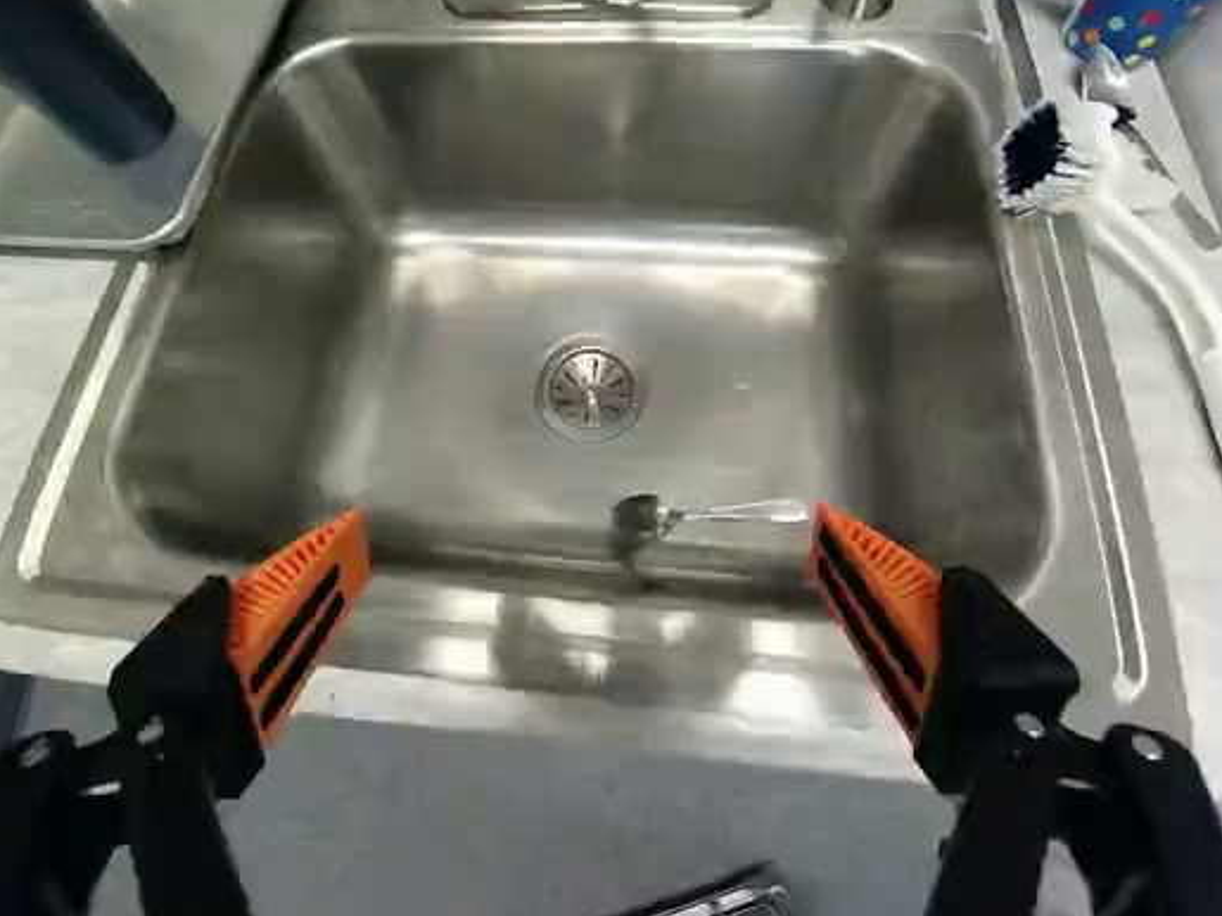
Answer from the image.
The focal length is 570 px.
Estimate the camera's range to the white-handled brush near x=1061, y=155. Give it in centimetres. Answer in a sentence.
Measured from the camera, the white-handled brush near x=1061, y=155 is 31.1cm away.
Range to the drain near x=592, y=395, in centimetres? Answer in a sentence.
From the viewpoint of this photo, the drain near x=592, y=395 is 56.9cm away.
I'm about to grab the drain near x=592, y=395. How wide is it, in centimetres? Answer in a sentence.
The drain near x=592, y=395 is roughly 10.7cm across.
